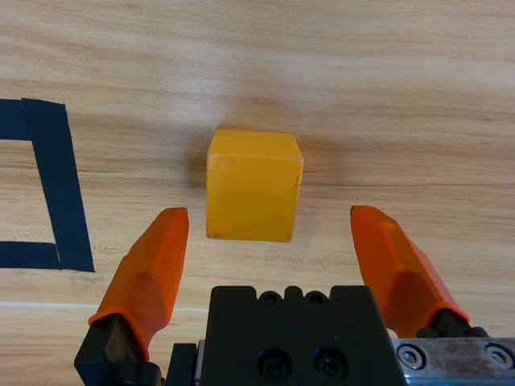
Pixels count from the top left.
**Could you tell me whether the yellow cube would fit into a gap 9 centimeters wide?**
yes

